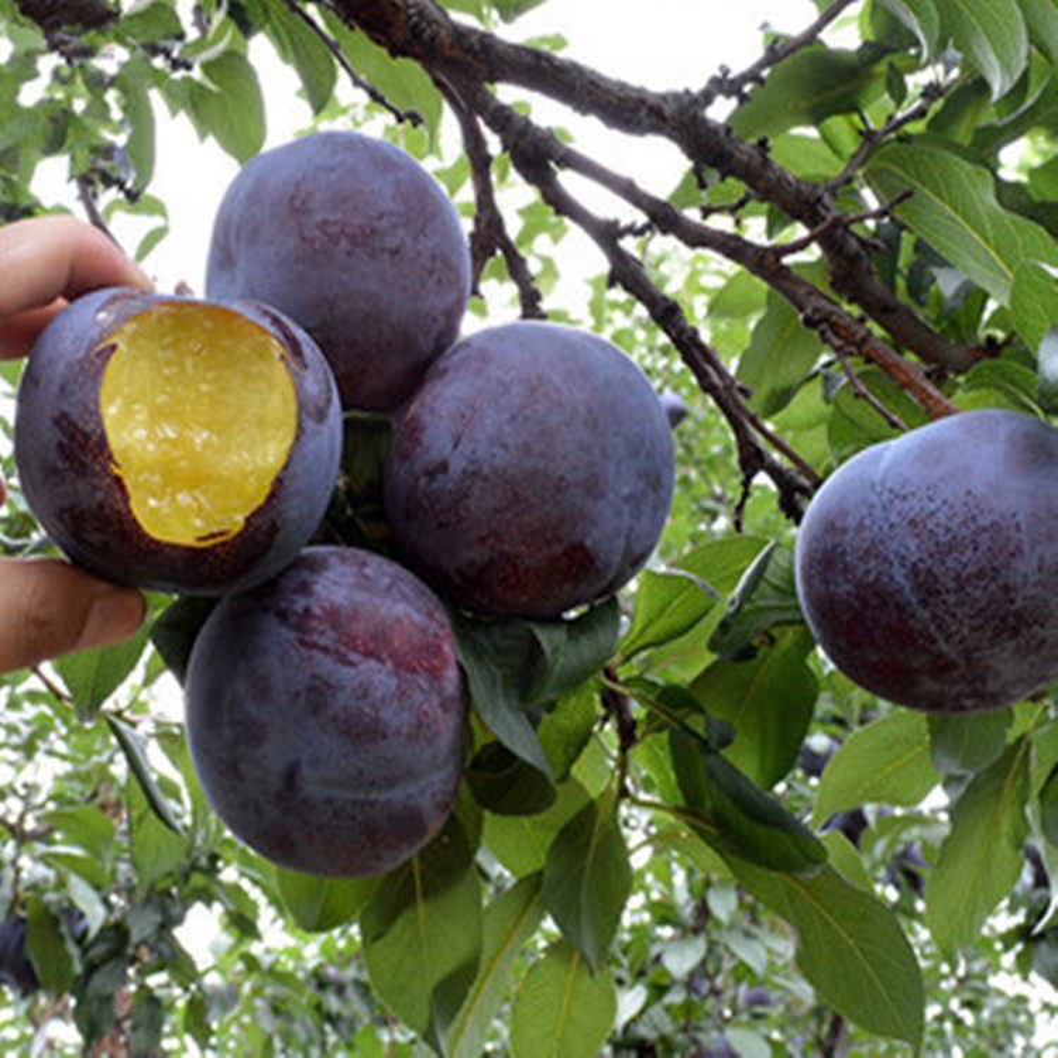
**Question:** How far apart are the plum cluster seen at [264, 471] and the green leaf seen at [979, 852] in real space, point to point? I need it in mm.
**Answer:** about 235 millimeters

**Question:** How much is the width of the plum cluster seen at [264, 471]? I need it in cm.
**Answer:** about 13.4 centimeters

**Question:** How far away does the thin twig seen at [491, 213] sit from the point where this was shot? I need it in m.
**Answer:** about 0.492 meters

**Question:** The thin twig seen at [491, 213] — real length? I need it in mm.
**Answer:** about 57 millimeters

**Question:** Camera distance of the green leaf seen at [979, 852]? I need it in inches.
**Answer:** about 20.7 inches

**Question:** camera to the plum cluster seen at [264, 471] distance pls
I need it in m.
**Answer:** about 0.376 meters

